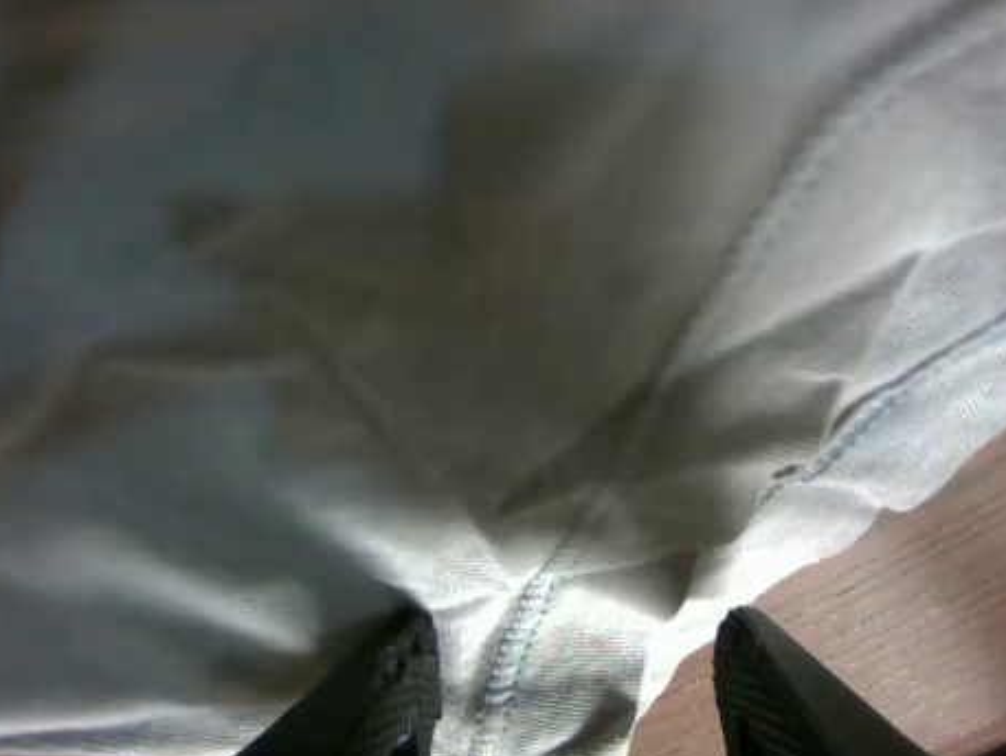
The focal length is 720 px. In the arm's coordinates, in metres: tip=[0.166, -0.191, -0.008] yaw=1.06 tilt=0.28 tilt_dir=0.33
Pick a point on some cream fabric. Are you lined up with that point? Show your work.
Cream fabric: at (422, 326)
Going straight down, the gripper lands at: (568, 629)
Offset right in the picture: about -0.013 m
Offset up in the picture: about 0.049 m
Picture right, in the arm's axes = (cos(yaw), sin(yaw)) = (cos(1.06), sin(1.06)) = (0.489, 0.872)
Picture up, in the arm's axes = (-sin(yaw), cos(yaw)) = (-0.872, 0.489)
Move = offset right * picture right + offset up * picture up = -0.013 * (0.489, 0.872) + 0.049 * (-0.872, 0.489) = (-0.049, 0.013) m
Goal = tip + move = (0.166, -0.191) + (-0.049, 0.013) = (0.117, -0.178) m
Distance to move = sqrt((-0.049)^2 + 0.013^2) = 0.051 m
Lined up (within 0.02 m)? 0.051 >= 0.02, so no
